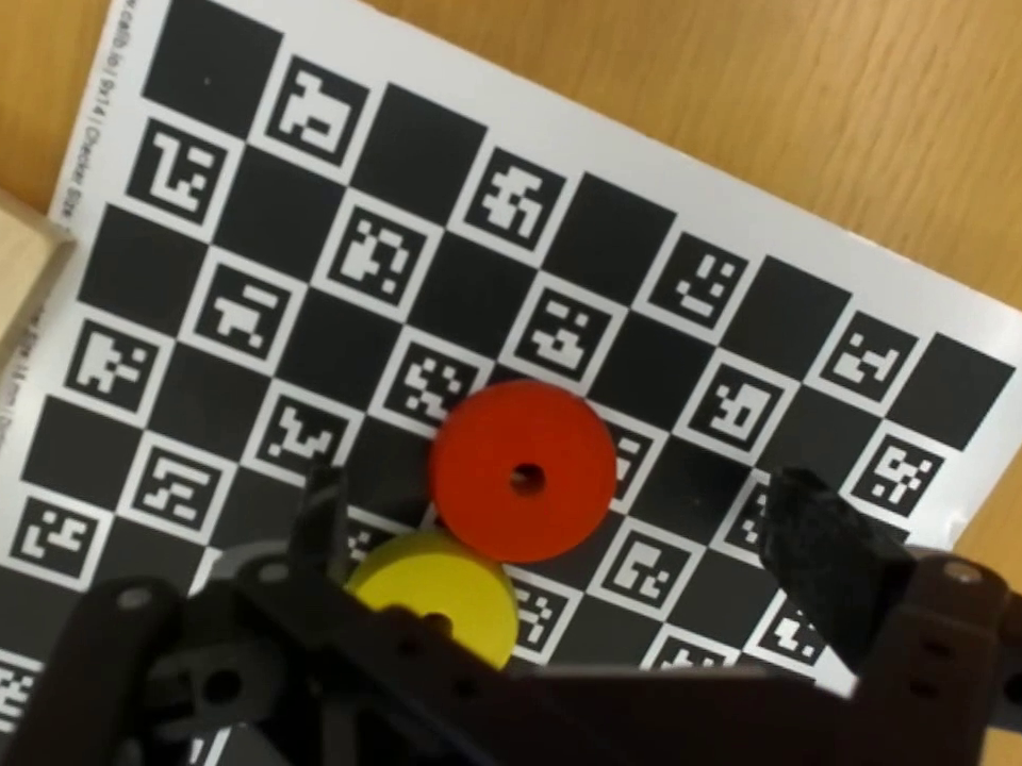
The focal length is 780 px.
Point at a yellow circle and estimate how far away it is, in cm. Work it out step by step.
Pixel: (472, 596)
Edges: (370, 551), (518, 622)
Size in the image = sqrt((518 - 370)^2 + (622 - 551)^2) = 164 px
Actual size: about 3.4 cm
Depth = focal length * actual size / size in the image = 780 * 3.4 / 164 = 16.2 cm
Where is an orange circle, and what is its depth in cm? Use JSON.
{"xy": [525, 470], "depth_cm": 15.7}
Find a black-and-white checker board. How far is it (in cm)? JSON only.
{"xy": [951, 298], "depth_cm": 15.5}
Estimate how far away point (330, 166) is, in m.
0.144
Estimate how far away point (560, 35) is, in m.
0.150
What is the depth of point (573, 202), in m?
0.147
